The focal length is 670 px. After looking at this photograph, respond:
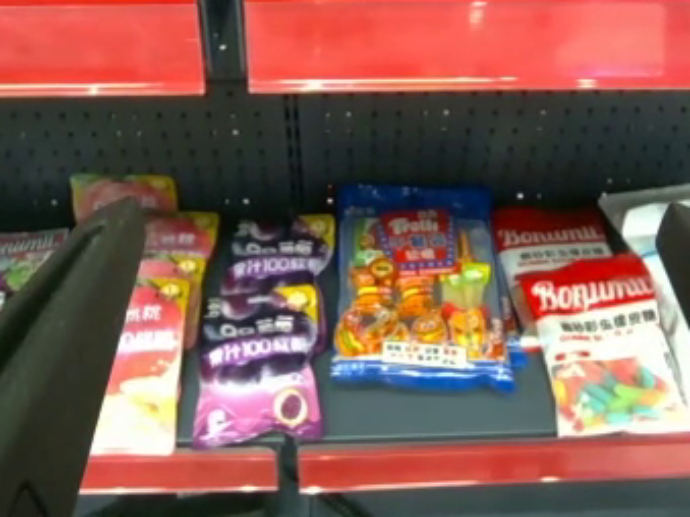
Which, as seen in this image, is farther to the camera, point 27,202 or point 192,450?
point 27,202

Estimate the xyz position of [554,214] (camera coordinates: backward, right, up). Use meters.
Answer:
(-0.733, 0.229, 0.048)

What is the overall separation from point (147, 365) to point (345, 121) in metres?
0.30

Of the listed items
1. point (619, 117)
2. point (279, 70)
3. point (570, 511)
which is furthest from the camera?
point (570, 511)

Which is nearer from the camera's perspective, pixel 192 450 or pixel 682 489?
pixel 192 450

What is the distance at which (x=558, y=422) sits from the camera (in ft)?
1.90

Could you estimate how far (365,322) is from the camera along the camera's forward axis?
23.97 inches

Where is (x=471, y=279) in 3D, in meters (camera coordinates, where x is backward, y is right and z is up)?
(-0.641, 0.120, -0.021)

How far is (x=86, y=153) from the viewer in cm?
69.7

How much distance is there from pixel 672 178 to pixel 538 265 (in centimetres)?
21.4

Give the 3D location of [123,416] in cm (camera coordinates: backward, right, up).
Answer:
(-57.2, -18.9, -13.4)

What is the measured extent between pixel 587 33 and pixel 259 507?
0.78m

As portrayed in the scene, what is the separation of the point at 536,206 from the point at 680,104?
0.18 meters

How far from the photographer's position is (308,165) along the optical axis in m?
0.71

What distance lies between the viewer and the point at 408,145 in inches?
27.25

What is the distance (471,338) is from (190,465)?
265mm

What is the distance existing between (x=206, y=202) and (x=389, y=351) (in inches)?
11.24

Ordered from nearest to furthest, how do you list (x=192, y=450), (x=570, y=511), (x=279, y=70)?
(x=279, y=70), (x=192, y=450), (x=570, y=511)

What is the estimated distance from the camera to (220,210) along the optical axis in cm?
75.0

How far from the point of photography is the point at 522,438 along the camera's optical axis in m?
0.57

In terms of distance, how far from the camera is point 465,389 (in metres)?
0.59

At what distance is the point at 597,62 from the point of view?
0.882 ft
